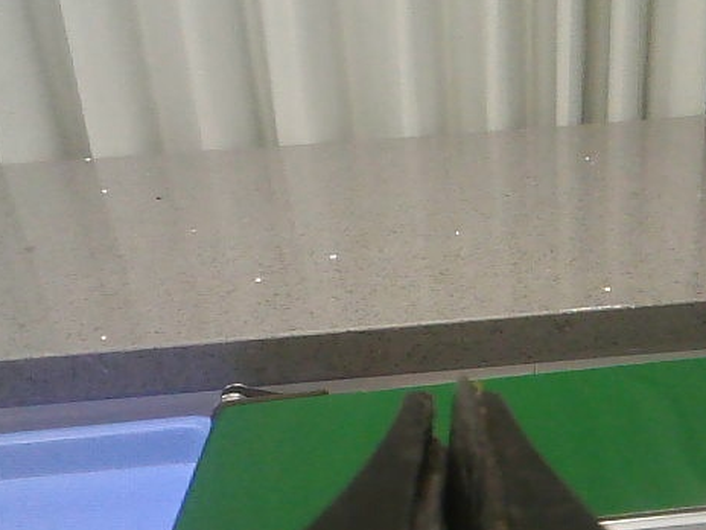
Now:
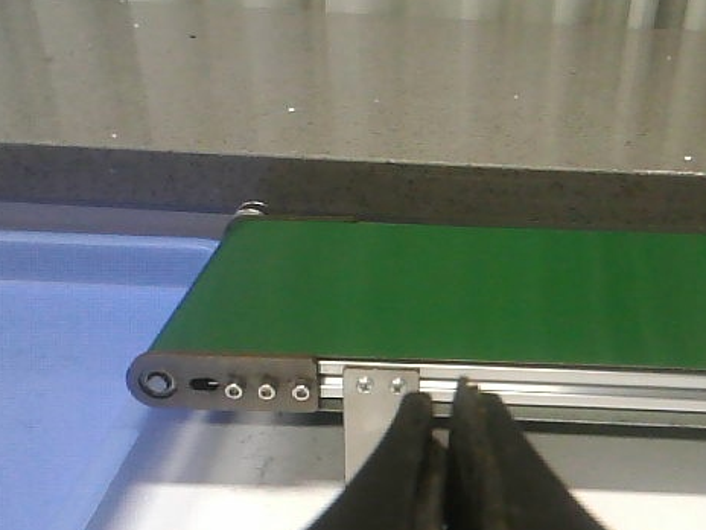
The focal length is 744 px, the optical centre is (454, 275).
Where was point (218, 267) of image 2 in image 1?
[212, 461]
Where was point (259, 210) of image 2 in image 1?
[240, 393]
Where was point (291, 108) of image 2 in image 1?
[258, 278]
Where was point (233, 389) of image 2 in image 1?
out of view
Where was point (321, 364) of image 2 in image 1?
out of view
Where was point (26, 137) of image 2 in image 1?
[26, 351]
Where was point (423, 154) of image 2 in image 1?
[379, 318]
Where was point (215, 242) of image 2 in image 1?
[205, 422]
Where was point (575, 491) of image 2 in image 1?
out of view
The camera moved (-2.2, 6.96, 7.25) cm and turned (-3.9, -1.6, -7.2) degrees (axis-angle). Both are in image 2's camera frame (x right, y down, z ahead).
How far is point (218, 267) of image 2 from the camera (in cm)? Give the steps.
Same point in image 1: (212, 461)
Lens distortion: small
Without the rotation = (212, 461) rotated by (3.9, 1.6, 7.2) degrees = (220, 377)
Shift in y = 377 - 267 = 110 px
Pixels from centre = 377 - 275 = 102 px
Depth = (focal length * move down - pixels from centre * move ahead) / shift = (744 * 6.96 - 102 * 7.25) / 110 = (5178.24 - 739.5) / 110 = 4438.74 / 110 = 40.4 cm
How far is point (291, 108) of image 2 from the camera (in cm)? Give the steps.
Same point in image 1: (258, 278)
Lens distortion: small
Without the rotation = (258, 278) rotated by (3.9, 1.6, 7.2) degrees = (284, 204)
Shift in y = 204 - 108 = 96 px
Pixels from centre = 204 - 275 = -71 px
Depth = (focal length * move down - pixels from centre * move ahead) / shift = (744 * 6.96 - (-71) * 7.25) / 96 = (5178.24 - (-514.75)) / 96 = 5692.99 / 96 = 59.3 cm
